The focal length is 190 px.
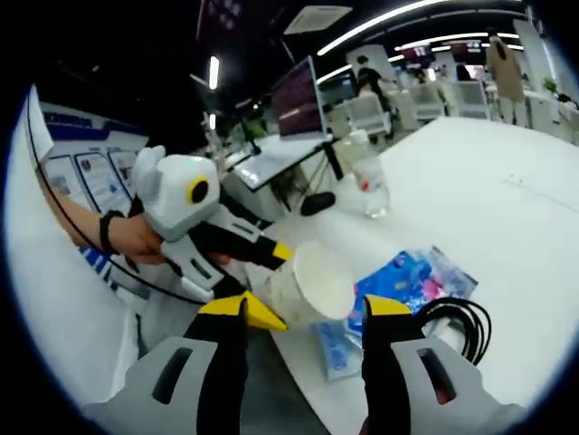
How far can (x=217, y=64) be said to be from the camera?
2.624 metres

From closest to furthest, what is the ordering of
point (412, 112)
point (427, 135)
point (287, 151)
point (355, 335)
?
point (355, 335)
point (287, 151)
point (427, 135)
point (412, 112)

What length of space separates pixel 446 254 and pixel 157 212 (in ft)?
1.200

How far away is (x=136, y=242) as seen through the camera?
154 millimetres

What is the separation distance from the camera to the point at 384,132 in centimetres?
211.1

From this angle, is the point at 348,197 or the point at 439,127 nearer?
the point at 348,197

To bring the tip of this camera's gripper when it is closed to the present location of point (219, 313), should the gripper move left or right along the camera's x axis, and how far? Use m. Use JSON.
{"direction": "left", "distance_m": 0.051}

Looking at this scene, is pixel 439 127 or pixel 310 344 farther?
pixel 439 127

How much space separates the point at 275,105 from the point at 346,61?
154.28 inches

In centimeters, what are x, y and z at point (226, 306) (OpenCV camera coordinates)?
(-3.8, 5.0, 8.8)

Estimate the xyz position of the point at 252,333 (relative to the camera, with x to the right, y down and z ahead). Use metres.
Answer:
(-0.073, 0.193, 0.258)

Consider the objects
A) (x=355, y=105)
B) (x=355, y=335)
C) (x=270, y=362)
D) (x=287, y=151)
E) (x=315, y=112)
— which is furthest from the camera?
(x=355, y=105)

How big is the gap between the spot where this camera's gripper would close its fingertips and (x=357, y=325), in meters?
0.095

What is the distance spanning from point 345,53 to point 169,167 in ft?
15.005

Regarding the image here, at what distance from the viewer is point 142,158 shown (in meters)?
0.118

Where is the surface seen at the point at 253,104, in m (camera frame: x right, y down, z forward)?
(-1.013, -2.457, 3.811)

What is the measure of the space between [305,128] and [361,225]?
1.155 ft

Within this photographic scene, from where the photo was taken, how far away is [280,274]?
143 millimetres

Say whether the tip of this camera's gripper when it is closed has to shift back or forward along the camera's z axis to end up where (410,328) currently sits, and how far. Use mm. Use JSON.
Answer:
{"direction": "back", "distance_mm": 66}

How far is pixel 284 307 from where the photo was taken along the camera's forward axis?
13.5cm

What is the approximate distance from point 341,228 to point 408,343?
0.348 metres

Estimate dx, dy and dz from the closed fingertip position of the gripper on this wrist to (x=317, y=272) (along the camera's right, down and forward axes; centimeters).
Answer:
(0.3, -1.0, 1.4)

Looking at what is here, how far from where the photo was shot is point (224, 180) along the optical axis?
1.773 m

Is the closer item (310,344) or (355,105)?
(310,344)

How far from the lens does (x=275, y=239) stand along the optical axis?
18.46 inches

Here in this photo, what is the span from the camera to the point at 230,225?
199mm

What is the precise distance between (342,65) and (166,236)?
4.600 meters
